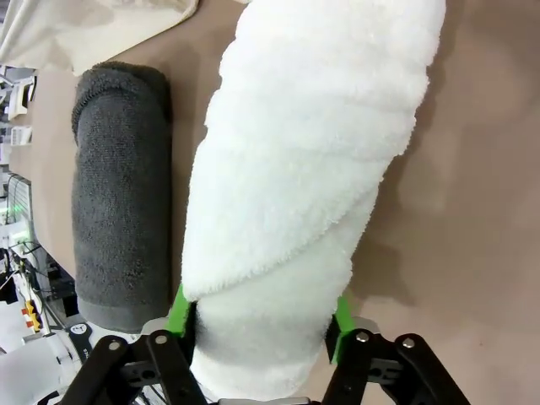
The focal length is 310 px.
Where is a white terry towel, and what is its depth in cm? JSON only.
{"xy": [310, 118], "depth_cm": 9.1}
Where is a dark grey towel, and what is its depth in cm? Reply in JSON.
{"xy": [121, 118], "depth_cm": 18.2}
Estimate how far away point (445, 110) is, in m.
0.126
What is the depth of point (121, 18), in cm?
21.2
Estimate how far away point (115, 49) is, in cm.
27.3
